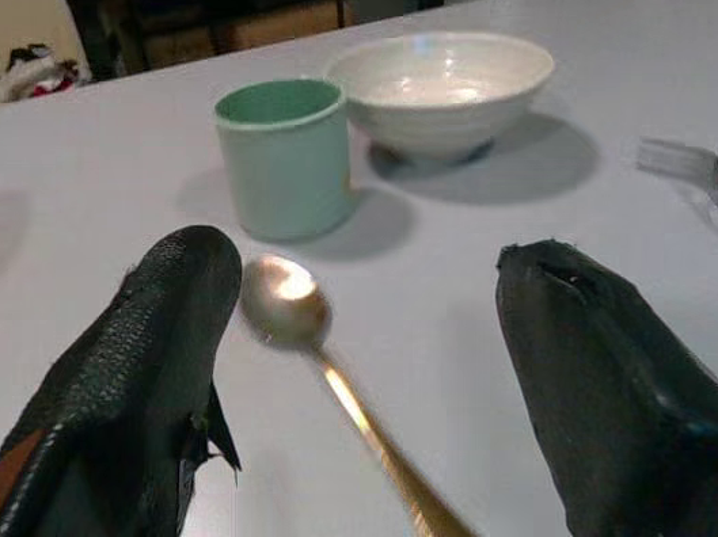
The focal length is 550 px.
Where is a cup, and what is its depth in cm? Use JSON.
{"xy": [281, 129], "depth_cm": 28.0}
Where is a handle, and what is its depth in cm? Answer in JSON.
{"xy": [426, 513], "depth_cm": 18.8}
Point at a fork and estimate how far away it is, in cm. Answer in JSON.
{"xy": [694, 164], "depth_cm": 35.9}
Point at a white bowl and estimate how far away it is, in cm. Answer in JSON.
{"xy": [399, 83], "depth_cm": 44.9}
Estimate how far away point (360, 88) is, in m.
0.437
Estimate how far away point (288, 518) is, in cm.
19.3
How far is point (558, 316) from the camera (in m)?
0.078
